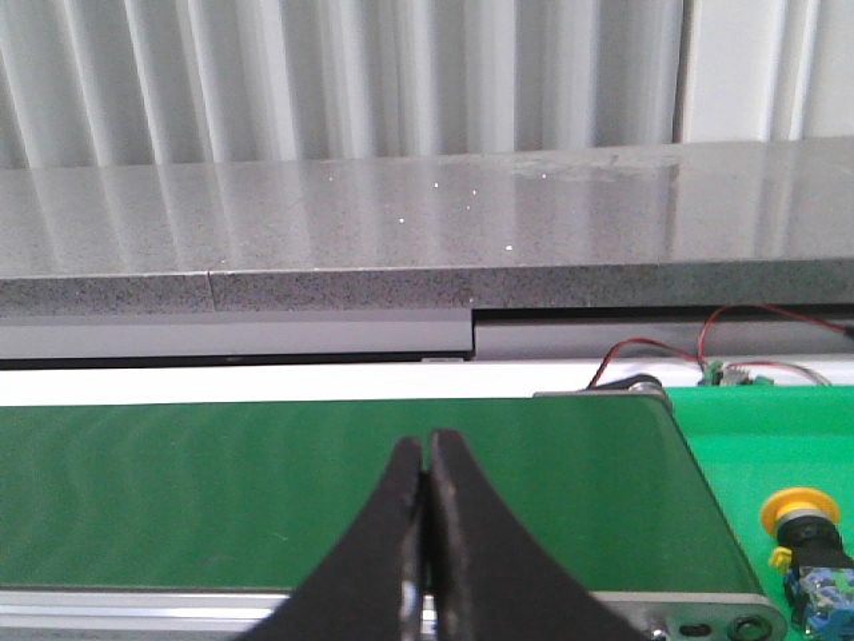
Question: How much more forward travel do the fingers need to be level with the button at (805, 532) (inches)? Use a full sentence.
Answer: The remaining forward travel before the fingers are even with the button at (805, 532) is 7.0 inches.

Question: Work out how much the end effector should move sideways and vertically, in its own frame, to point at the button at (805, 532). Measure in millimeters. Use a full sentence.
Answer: Aligning the claw with the button at (805, 532) in gripper coordinates takes 190 millimeters right and 155 millimeters down.

